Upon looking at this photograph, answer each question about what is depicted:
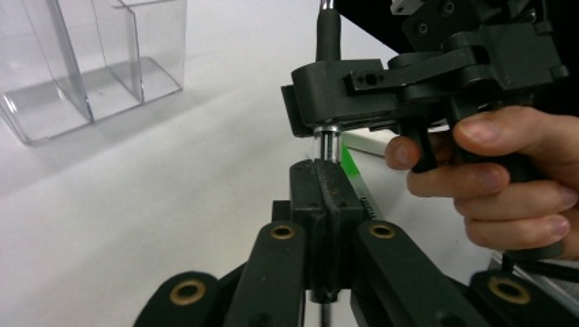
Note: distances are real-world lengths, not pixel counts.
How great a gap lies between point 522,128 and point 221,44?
1.007 feet

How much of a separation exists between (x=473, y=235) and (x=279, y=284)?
0.141m

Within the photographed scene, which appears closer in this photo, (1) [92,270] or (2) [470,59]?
(2) [470,59]

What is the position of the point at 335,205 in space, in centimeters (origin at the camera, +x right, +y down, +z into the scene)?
(1.2, 1.1, 7.9)

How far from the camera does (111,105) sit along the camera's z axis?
228 mm

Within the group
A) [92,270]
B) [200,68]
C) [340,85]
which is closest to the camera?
[340,85]

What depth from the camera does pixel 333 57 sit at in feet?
0.407

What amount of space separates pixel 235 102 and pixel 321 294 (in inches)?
9.22

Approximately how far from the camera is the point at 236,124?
10.62 inches

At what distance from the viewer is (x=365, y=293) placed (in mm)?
72

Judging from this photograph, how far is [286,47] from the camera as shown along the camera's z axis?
37.9 cm

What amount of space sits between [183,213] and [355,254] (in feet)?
0.518

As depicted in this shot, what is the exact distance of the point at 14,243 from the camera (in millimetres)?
165

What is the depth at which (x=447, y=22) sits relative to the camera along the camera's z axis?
0.171 metres

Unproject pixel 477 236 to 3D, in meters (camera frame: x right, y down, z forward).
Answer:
(0.098, 0.038, 0.153)

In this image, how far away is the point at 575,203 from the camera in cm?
14.9

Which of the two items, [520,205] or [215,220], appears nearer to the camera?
[520,205]

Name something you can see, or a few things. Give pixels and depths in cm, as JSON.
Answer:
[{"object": "green strip", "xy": [352, 166], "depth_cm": 25.7}]
